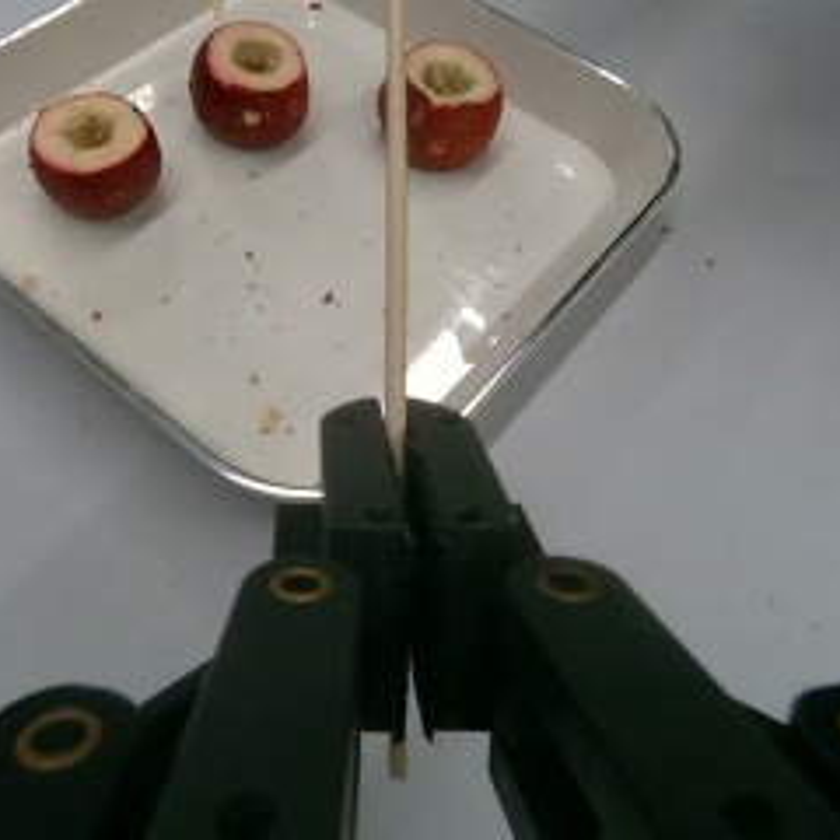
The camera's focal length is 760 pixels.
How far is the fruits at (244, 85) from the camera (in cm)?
18.3
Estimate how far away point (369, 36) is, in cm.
22.5
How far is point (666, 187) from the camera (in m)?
0.18
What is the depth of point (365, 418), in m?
0.10
